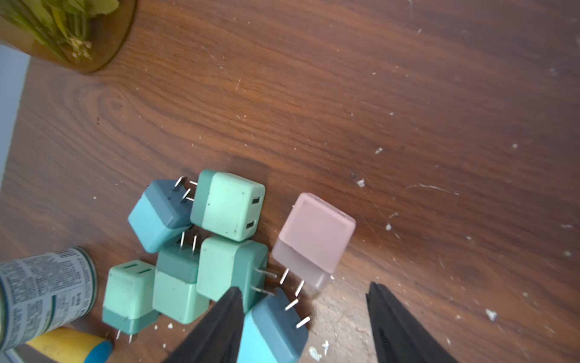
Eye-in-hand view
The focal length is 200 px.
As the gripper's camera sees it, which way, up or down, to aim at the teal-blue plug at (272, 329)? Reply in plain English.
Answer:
In image space, the end effector points at the teal-blue plug at (272, 329) after moving down.
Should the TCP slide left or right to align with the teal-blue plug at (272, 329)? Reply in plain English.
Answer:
For alignment with the teal-blue plug at (272, 329), the direction of travel is left.
